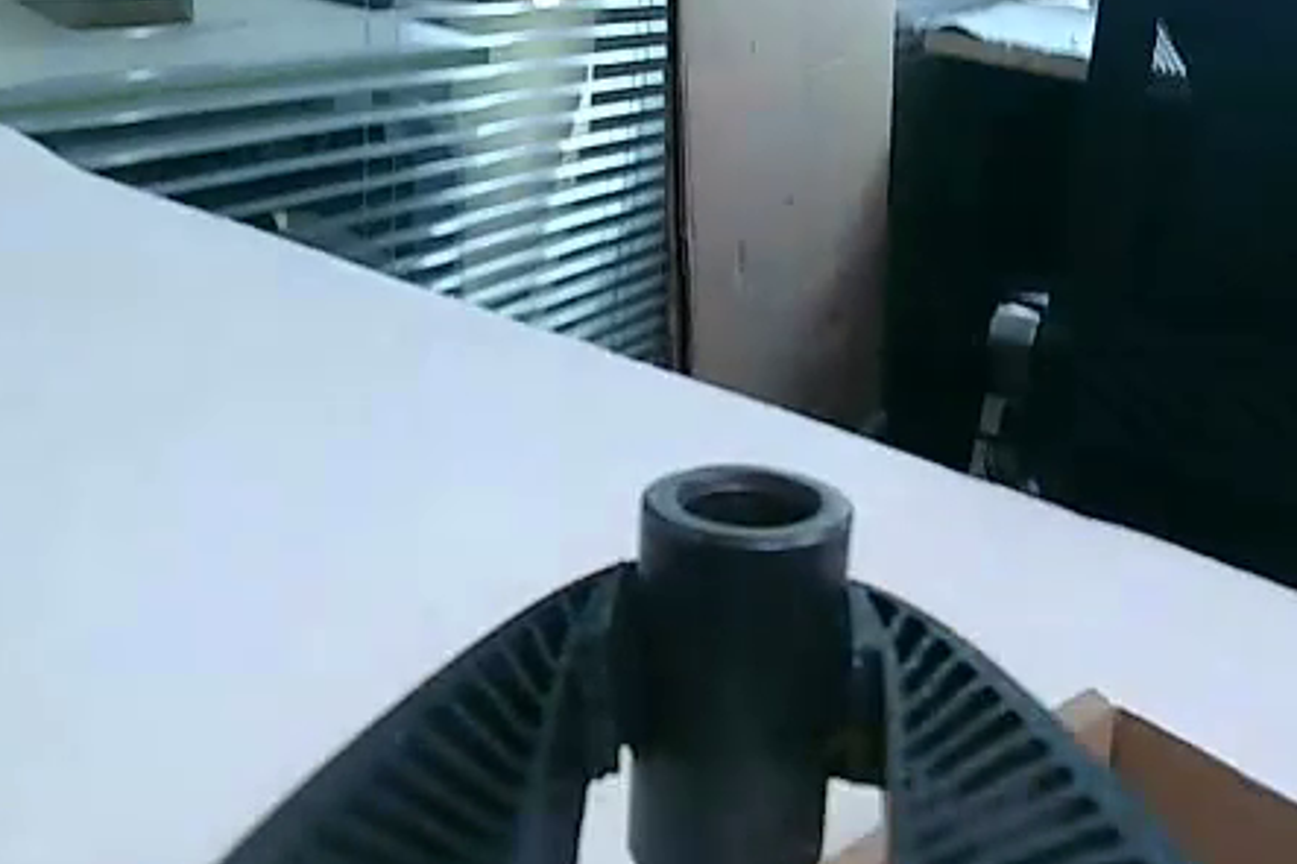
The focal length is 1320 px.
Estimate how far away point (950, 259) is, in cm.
149.2
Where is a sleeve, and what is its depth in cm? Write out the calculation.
Pixel: (742, 572)
Edges: (639, 678), (846, 692)
Span in the image = √((846 − 639)² + (692 − 678)²) = 207 px
Physical span ≈ 1.9 cm
Depth = focal length × physical span / span in the image = 1320 × 1.9 / 207 = 12.1 cm
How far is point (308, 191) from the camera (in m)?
0.878
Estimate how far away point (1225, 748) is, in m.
0.306
